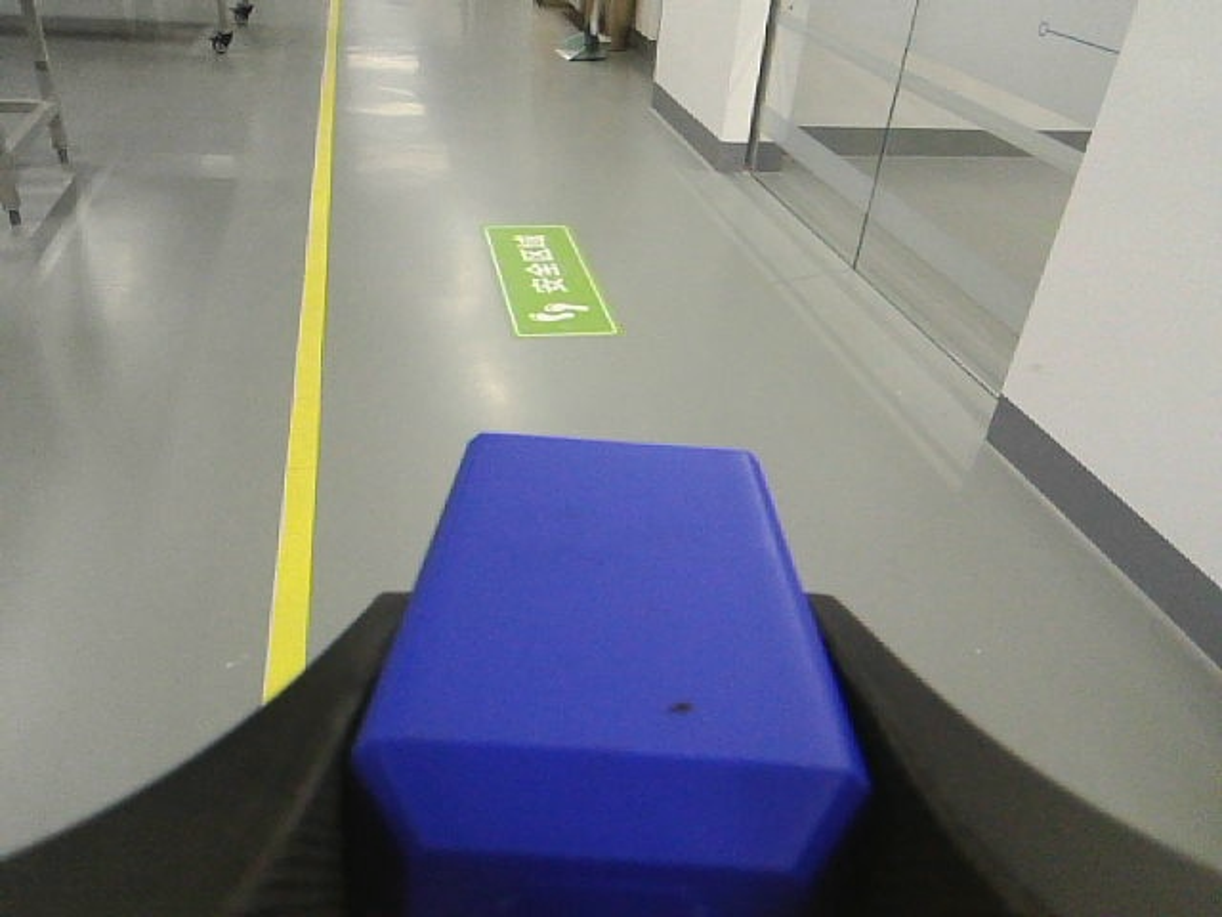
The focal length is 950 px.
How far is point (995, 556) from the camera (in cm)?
173.9
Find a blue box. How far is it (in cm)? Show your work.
Position in the image: (604, 730)
Endpoints: (382, 675), (831, 675)
Span in the image = 831 - 382 = 449 px
True span: about 4.5 cm
Depth = focal length * true span / span in the image = 950 * 4.5 / 449 = 9.5 cm
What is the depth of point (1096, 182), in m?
1.76
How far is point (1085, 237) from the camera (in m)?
1.79
